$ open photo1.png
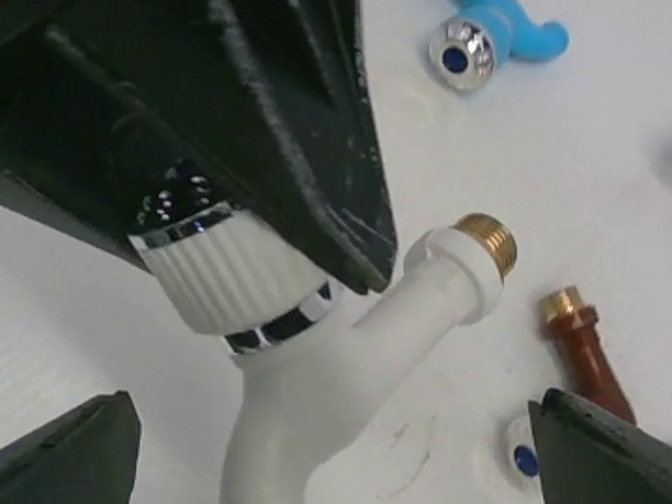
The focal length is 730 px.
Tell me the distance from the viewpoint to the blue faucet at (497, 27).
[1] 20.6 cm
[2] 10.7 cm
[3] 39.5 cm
[3] 39.5 cm
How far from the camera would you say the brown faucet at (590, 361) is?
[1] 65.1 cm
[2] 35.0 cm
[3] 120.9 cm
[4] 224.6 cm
[2] 35.0 cm
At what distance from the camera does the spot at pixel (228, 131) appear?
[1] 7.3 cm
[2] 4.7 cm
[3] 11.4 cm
[3] 11.4 cm
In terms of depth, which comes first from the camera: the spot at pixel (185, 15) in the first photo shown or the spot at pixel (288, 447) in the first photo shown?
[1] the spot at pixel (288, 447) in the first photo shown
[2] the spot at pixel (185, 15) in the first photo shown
[2] the spot at pixel (185, 15) in the first photo shown
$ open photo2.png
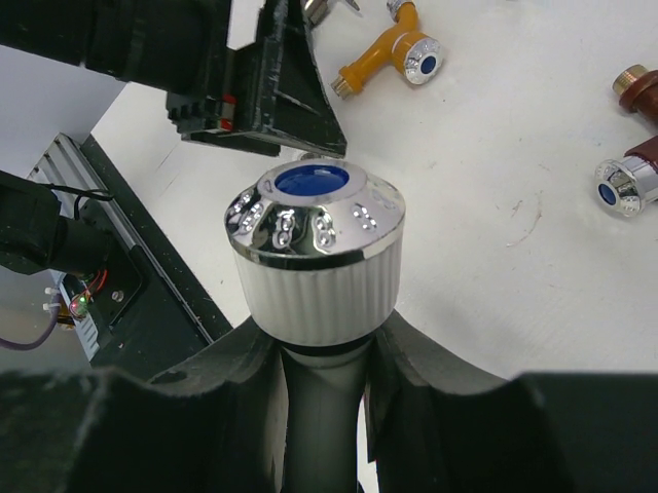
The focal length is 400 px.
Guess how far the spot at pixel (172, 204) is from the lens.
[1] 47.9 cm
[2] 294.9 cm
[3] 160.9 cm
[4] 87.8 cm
[1] 47.9 cm
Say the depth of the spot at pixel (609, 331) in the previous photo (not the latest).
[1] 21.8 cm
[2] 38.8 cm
[2] 38.8 cm
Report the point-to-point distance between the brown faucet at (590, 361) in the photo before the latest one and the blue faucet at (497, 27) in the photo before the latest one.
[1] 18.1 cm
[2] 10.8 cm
[1] 18.1 cm
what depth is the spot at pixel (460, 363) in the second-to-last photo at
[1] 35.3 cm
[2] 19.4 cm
[1] 35.3 cm
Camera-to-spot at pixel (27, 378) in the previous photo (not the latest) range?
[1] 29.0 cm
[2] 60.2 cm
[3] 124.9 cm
[1] 29.0 cm
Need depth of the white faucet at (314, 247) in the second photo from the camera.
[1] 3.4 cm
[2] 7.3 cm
[2] 7.3 cm
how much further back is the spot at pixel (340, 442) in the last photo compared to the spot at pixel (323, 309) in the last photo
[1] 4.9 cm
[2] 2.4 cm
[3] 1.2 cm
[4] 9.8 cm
[2] 2.4 cm
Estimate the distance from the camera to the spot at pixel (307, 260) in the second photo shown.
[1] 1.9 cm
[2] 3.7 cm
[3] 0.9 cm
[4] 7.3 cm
[4] 7.3 cm
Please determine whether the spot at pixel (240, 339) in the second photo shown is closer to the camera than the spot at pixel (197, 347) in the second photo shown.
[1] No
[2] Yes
[2] Yes
